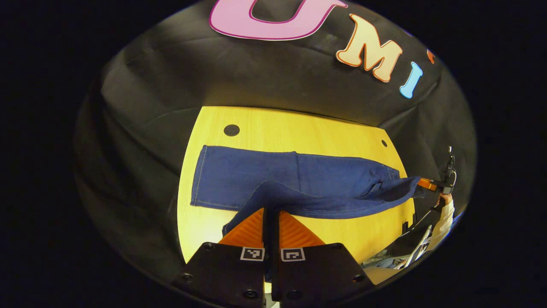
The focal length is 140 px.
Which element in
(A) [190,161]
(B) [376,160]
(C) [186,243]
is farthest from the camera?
(B) [376,160]

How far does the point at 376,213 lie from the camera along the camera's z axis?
0.362 m

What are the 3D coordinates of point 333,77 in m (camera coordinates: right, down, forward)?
(0.211, -0.318, 0.373)

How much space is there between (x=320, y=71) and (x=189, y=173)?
1.760ft

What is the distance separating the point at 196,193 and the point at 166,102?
0.417m

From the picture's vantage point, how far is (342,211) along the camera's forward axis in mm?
343

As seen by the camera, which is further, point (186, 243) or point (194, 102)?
point (194, 102)

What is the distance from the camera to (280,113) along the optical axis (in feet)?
1.771

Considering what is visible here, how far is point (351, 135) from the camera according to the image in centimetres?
58.6

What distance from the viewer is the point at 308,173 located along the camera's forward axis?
1.335 ft

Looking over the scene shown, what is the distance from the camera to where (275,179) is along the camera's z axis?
369 mm

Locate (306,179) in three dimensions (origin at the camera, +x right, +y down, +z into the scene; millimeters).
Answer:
(98, 76, 393)

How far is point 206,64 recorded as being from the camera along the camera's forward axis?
0.948ft

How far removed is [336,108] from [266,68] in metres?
0.368

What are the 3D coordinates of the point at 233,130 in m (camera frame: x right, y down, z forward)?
(-0.133, -0.098, 0.434)

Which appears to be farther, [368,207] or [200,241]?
[368,207]

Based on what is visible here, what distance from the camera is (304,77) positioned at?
0.381m

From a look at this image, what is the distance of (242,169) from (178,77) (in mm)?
419

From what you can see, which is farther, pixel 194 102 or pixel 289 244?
pixel 194 102

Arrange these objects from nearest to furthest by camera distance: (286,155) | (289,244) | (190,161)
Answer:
(289,244), (190,161), (286,155)

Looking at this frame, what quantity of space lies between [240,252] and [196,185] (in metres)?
0.305

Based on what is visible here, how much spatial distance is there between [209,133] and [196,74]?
9.30 inches

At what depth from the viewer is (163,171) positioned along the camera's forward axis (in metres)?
0.632
